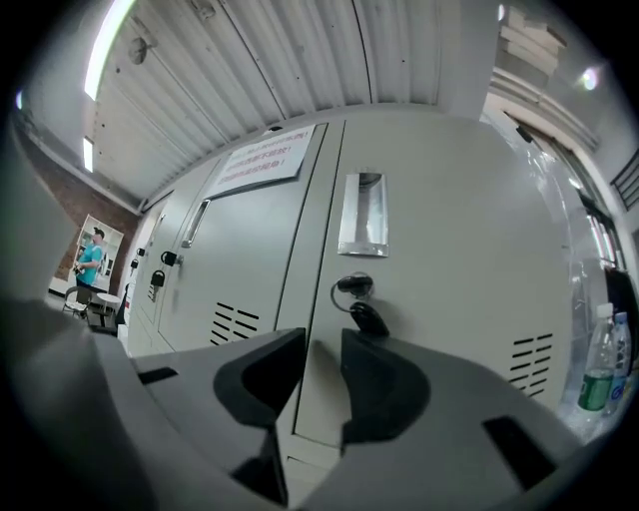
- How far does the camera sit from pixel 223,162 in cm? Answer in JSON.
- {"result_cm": 29.4}
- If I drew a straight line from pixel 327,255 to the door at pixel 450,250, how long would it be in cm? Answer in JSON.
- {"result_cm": 10.5}
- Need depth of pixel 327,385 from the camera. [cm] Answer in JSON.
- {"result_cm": 9.3}
